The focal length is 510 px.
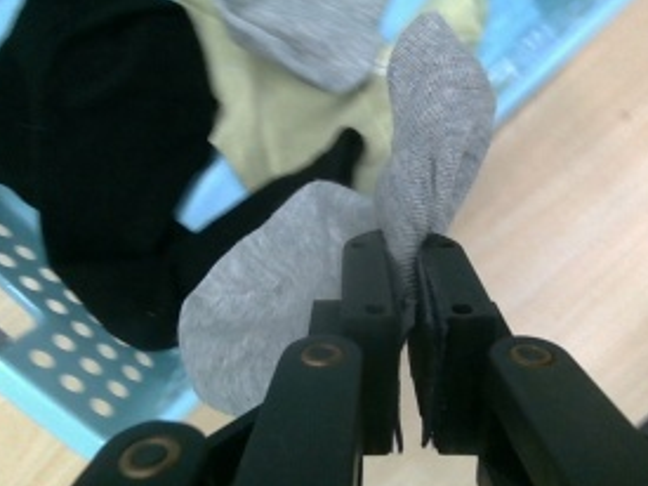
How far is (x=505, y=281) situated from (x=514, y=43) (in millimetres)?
126

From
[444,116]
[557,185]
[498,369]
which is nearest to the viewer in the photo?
[498,369]

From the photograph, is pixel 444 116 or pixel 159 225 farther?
pixel 159 225

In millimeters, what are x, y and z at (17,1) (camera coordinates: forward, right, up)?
(249, -146, 115)

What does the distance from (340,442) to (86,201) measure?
0.224m

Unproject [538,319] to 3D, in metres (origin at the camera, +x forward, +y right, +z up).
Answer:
(0.286, 0.122, -0.044)

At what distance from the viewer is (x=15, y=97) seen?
0.237 metres

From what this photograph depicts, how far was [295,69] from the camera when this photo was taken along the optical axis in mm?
211

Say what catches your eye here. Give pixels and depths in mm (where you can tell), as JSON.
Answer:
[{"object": "black garment", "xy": [107, 135], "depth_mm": 242}, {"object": "grey sock", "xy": [321, 237]}]

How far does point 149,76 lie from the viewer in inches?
9.12

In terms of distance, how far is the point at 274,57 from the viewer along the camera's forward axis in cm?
21.0

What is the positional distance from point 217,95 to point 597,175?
0.675 ft

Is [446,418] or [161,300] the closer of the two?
[446,418]

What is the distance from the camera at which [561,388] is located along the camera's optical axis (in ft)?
0.206

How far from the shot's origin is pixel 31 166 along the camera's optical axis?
238 mm

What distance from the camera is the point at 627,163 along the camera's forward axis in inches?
10.75

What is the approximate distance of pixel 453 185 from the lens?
11.8cm

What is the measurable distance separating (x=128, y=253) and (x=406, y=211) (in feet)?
0.590
